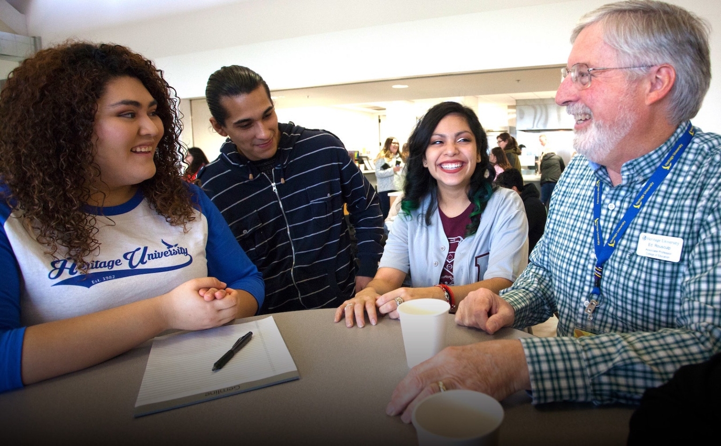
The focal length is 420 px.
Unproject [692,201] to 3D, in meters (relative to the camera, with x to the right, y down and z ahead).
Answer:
(0.84, -0.06, 1.07)

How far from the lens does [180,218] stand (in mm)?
1356

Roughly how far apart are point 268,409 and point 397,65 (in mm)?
5430

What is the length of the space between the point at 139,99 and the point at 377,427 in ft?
3.86

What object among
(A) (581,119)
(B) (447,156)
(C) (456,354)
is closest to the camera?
(C) (456,354)

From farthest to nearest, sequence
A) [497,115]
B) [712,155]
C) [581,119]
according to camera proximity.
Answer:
[497,115]
[581,119]
[712,155]

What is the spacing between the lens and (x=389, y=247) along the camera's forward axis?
2.01 meters

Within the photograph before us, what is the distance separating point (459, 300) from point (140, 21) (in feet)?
24.9

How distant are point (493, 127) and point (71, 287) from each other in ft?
21.2

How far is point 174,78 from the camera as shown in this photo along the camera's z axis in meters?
6.88

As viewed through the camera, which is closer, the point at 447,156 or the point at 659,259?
the point at 659,259

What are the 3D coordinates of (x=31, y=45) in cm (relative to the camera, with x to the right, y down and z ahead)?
(-585, -315, 756)

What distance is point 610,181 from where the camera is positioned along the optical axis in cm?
133

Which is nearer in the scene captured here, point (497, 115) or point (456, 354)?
point (456, 354)

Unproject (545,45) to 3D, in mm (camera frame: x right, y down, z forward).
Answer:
(2138, -2056, 4914)

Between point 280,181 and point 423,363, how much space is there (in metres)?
1.47

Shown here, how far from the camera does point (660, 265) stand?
1104 millimetres

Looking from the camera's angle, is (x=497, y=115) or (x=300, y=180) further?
(x=497, y=115)

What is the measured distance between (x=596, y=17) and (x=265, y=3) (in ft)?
19.3

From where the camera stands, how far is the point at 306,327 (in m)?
1.19

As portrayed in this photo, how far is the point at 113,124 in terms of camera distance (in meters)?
1.25

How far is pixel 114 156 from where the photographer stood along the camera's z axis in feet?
4.10

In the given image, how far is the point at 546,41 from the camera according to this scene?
4.91 meters
